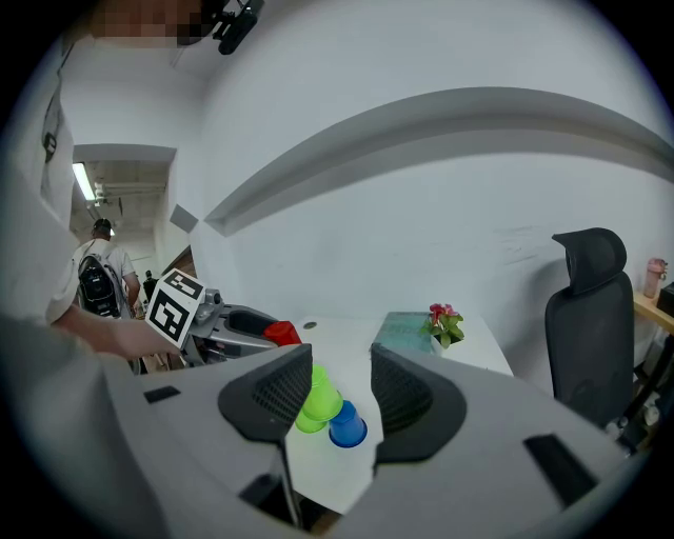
<question>What's the camera depth reading for the surface at <443, 173>? Reply in plain English.</question>
<answer>The surface at <443, 173> sits about 17.2 in away.</answer>
<question>From where this photo was taken, how far away is the surface at <421, 154>? Reply in plain English.</question>
<answer>Approximately 17.7 in.</answer>
<question>Is the surface at <308, 296> farther from the camera than the surface at <268, 174>, or is it the other way around? Reply in plain English.</question>
<answer>The surface at <308, 296> sits farther back.</answer>
<question>Let me know the depth of the surface at <480, 262>. Reply in plain English.</question>
<answer>Maybe 17.5 in.</answer>
